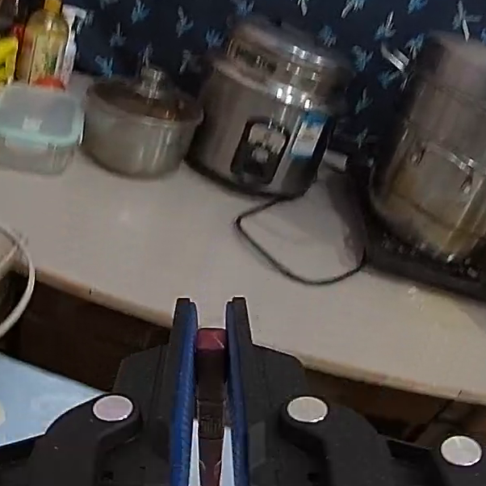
> Would the small lidded pot at x=137, y=127 survive a crop that discards the right half of the image?
Yes.
> Which thirds line could the steel steamer pot at x=468, y=160 reach without crossing the centre of the frame: right or left?
Right.
> If the small lidded pot at x=137, y=127 were pushed a little toward the right edge of the frame, would it get farther from the centre?
No.
